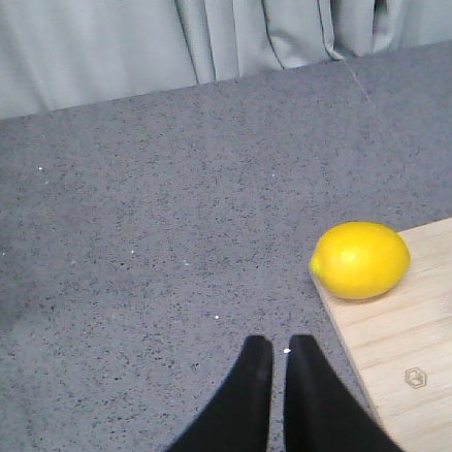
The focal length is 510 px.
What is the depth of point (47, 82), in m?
0.643
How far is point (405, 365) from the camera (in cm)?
41.2
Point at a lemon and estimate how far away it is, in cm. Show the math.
Pixel: (359, 260)
Endpoints: (311, 260), (409, 260)
Span in pixels = 409 - 311 = 98 px
Actual span: about 8.2 cm
Distance from the camera = focal length * actual span / span in pixels = 510 * 8.2 / 98 = 42.7 cm
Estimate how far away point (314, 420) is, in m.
0.087
